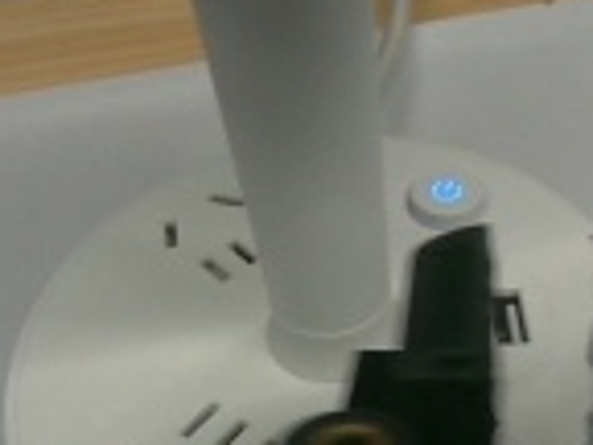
### Find the difference in distance from the camera, the point at [10, 323] versus the point at [500, 265].
A. 9.2 cm
B. 2.5 cm
C. 4.8 cm
C. 4.8 cm

### i need the depth for the power button near [446, 199]
A. 9.0 cm
B. 18.4 cm
B. 18.4 cm

### Which is farther away in this picture, the point at [364, 331] or the point at [455, 290]?
A. the point at [364, 331]
B. the point at [455, 290]
A. the point at [364, 331]

### The point at [578, 170] — depth?
A. 23.2 cm
B. 50.5 cm
C. 239.9 cm
D. 110.1 cm
A. 23.2 cm

### From the camera, how far is the point at [187, 105]?
A. 5.8 cm
B. 27.5 cm
C. 2.7 cm
D. 12.7 cm
B. 27.5 cm

### How far away does the point at [450, 203] sit from the point where this was shot?
A. 18.2 cm
B. 27.1 cm
A. 18.2 cm

